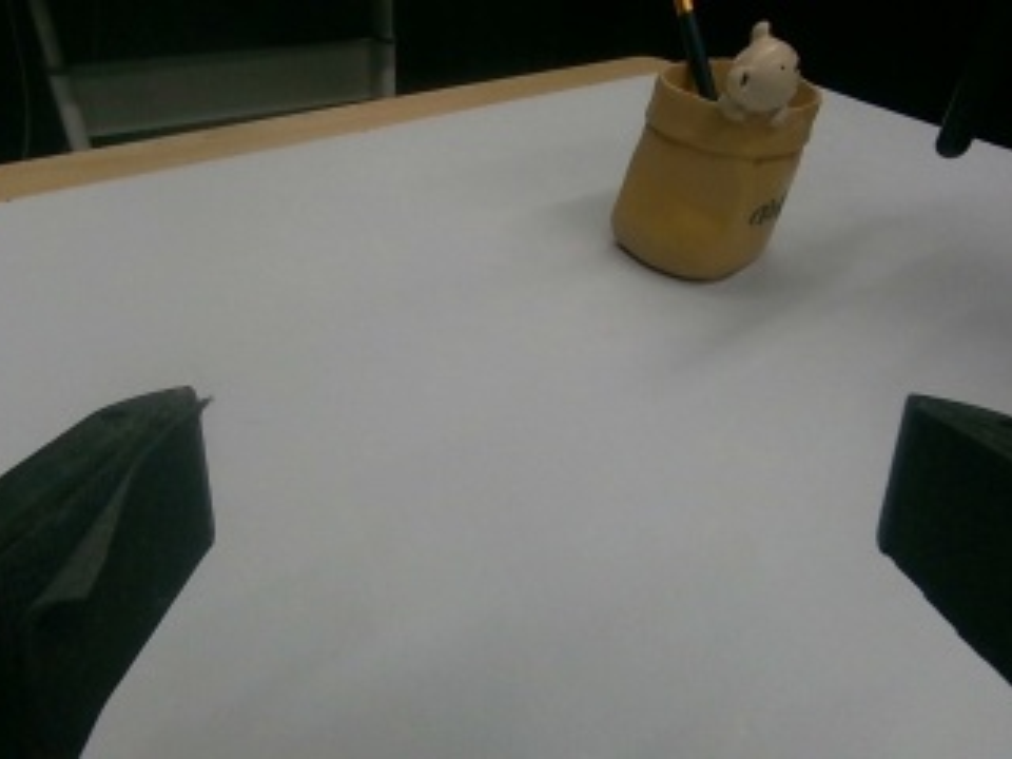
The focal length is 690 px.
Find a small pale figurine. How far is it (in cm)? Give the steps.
Location: (757, 67)
Opposite edges: (732, 60), (793, 95)
Size in pixels = √((793 - 732)² + (95 - 60)²) = 70 px
Real size ≈ 2.7 cm
Depth = focal length · real size / size in pixels = 690 · 2.7 / 70 = 26.6 cm
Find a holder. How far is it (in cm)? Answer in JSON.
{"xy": [709, 175], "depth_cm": 29.0}
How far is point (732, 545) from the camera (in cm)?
20.7
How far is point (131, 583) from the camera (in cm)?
6.7
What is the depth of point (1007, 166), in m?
0.467
